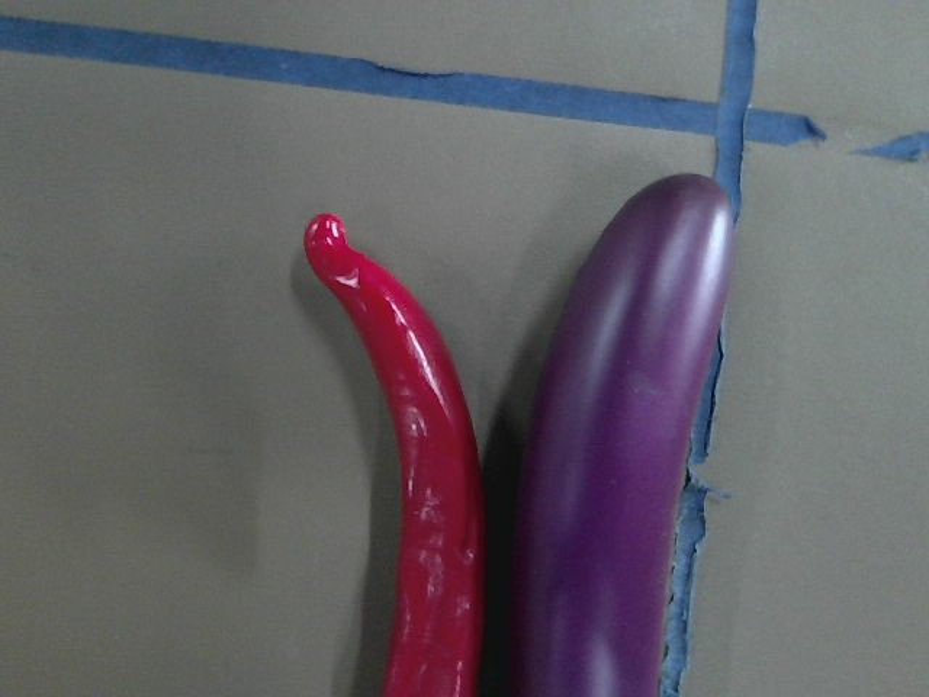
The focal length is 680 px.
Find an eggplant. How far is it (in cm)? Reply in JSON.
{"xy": [617, 398], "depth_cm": 16.4}
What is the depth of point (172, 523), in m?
0.194
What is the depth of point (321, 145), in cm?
19.8
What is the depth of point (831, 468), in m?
0.205
